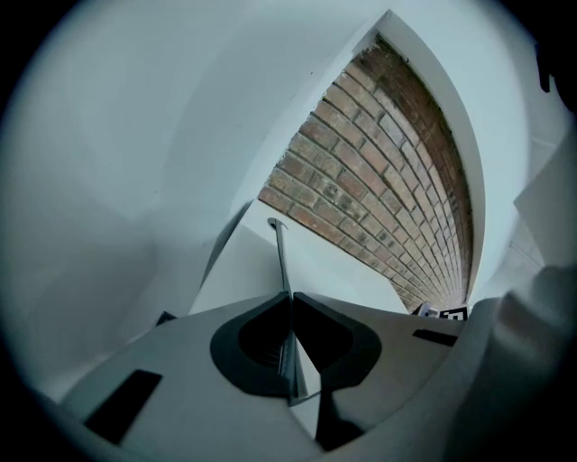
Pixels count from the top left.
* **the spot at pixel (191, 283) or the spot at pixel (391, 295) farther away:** the spot at pixel (391, 295)
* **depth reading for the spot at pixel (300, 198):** 0.43 m
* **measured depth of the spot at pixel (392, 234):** 0.52 m
